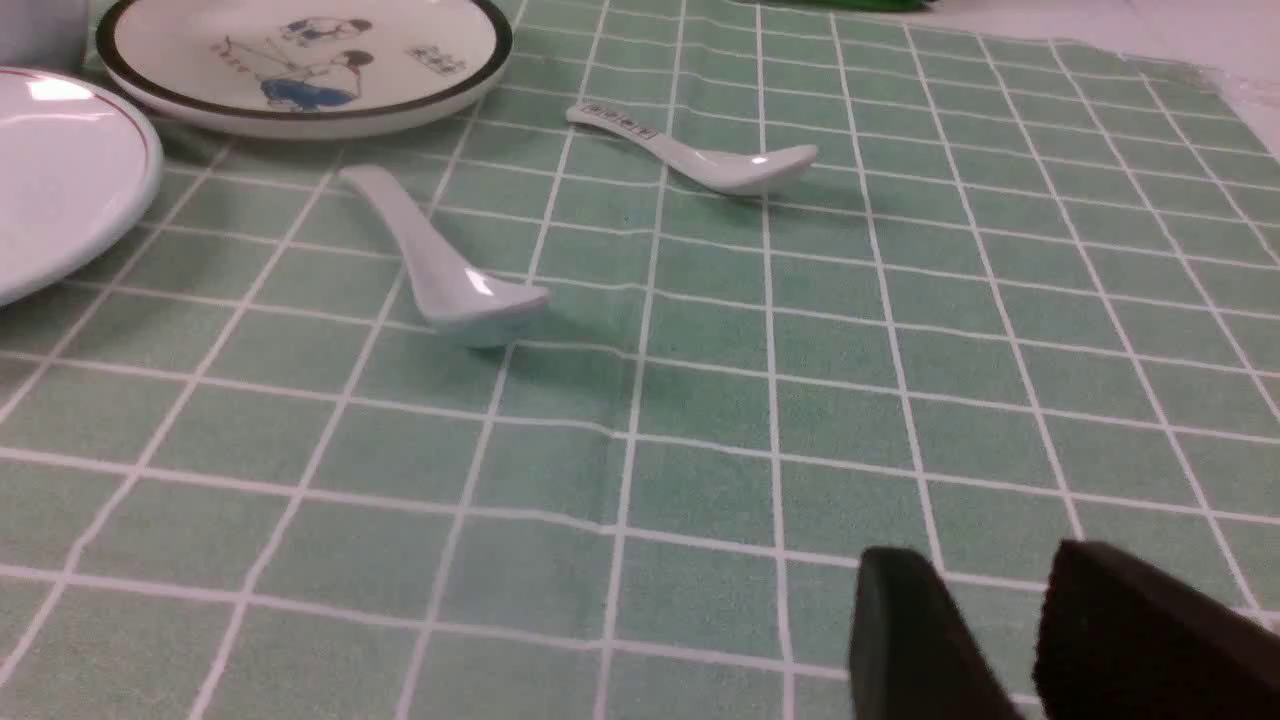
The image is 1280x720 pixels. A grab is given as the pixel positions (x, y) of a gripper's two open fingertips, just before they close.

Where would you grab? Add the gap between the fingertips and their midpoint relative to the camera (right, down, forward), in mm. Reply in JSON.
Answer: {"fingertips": [[635, 171], [677, 133]], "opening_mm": 46, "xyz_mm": [0, -110, 442]}

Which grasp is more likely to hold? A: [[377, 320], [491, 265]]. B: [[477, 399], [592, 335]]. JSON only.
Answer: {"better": "A", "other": "slips"}

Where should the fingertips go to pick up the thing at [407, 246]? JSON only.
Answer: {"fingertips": [[371, 280], [467, 247]]}

